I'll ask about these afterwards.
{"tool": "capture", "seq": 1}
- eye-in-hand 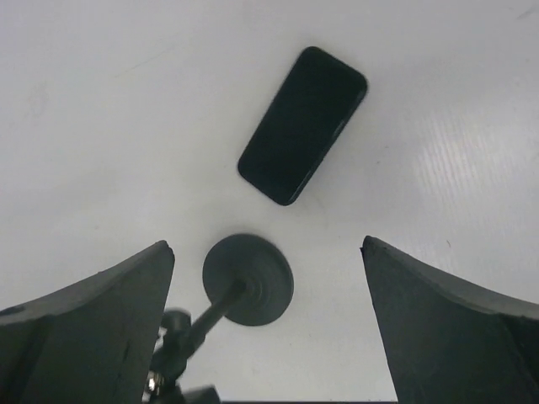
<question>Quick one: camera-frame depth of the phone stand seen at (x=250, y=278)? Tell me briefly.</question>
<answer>About 37.2 cm from the camera.</answer>
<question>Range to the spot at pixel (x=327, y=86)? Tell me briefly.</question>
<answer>31.1 cm.</answer>
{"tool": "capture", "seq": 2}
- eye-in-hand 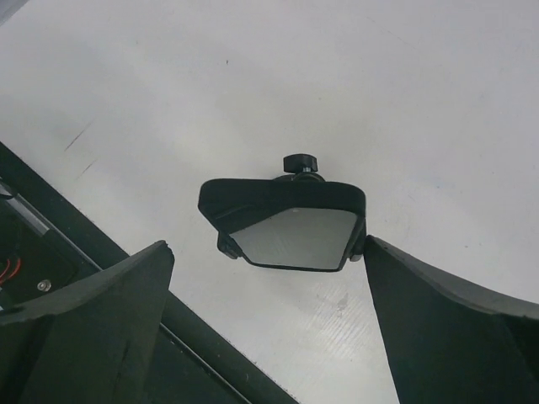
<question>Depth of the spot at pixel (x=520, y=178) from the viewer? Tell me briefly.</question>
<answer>40.3 cm or so.</answer>
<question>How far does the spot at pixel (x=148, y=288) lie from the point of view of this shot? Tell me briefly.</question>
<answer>Depth: 12.1 cm.</answer>
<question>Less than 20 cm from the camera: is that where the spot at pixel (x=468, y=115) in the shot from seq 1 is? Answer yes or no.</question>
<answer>No.</answer>
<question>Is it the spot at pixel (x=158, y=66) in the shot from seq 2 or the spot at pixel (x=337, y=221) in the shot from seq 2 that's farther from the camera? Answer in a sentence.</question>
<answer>That would be the spot at pixel (x=158, y=66) in the shot from seq 2.</answer>
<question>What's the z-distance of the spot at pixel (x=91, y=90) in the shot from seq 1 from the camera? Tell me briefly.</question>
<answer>41.9 cm, roughly.</answer>
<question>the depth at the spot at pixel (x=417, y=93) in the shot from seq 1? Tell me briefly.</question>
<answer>It's roughly 29.6 cm from the lens.</answer>
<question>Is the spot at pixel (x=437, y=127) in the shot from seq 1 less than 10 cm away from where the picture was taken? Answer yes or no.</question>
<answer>No.</answer>
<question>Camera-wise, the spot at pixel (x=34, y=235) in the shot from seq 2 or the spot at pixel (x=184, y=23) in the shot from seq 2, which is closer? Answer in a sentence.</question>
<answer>The spot at pixel (x=34, y=235) in the shot from seq 2 is nearer.</answer>
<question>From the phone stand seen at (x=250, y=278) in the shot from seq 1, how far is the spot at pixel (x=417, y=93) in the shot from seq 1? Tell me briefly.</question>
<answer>Around 25.3 cm, point to point.</answer>
